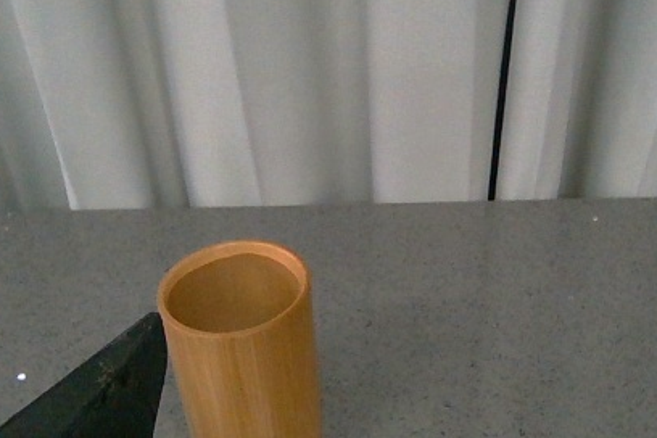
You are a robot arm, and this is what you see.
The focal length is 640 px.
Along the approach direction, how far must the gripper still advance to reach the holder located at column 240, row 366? Roughly 6.1 inches.
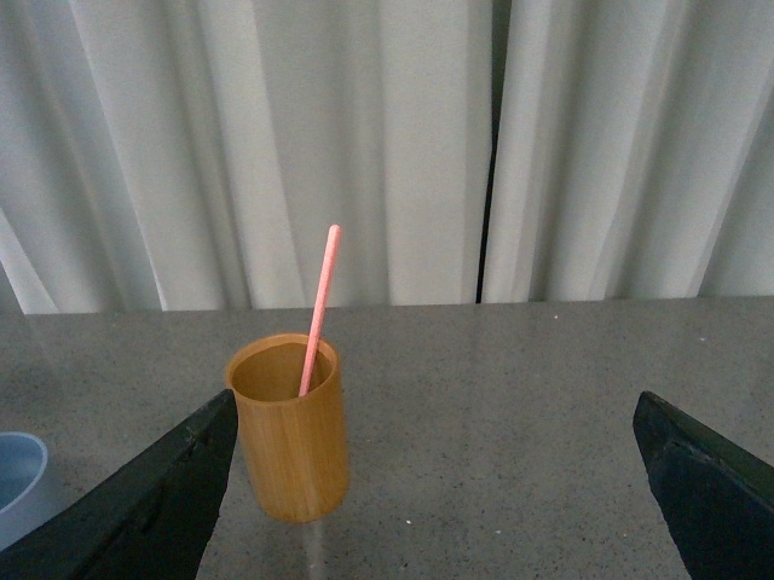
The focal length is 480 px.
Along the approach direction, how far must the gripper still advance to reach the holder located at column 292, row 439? Roughly 6.1 inches.
